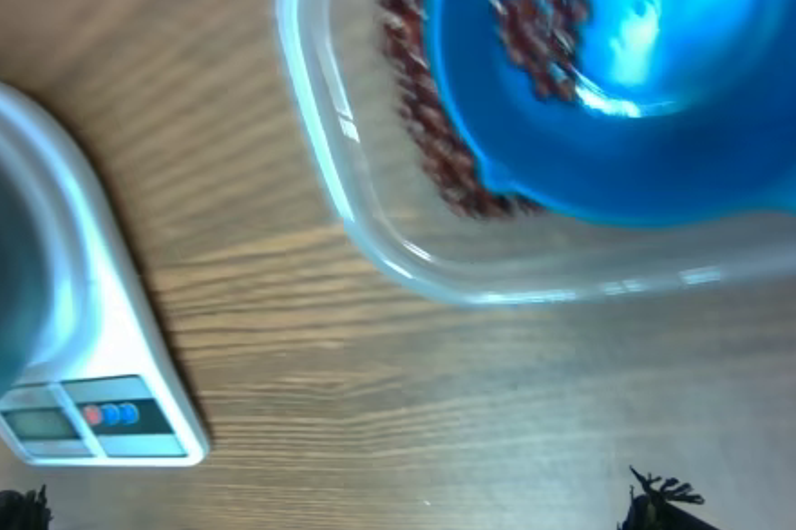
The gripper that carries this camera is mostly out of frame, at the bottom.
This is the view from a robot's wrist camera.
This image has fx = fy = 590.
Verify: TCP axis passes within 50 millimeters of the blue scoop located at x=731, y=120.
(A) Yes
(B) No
(B)
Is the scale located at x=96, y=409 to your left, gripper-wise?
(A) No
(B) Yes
(B)
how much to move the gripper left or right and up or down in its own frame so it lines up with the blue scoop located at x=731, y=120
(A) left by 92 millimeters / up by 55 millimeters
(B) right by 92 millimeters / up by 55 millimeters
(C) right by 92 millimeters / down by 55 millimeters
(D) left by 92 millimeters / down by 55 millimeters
(B)
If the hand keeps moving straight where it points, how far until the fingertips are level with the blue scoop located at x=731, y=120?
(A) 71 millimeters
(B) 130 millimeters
(A)
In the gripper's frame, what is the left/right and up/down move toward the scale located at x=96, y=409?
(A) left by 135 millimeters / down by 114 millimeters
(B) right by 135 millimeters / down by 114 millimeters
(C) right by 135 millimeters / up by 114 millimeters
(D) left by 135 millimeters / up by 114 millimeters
(A)
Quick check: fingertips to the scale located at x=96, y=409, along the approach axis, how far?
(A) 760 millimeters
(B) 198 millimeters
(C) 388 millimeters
(B)
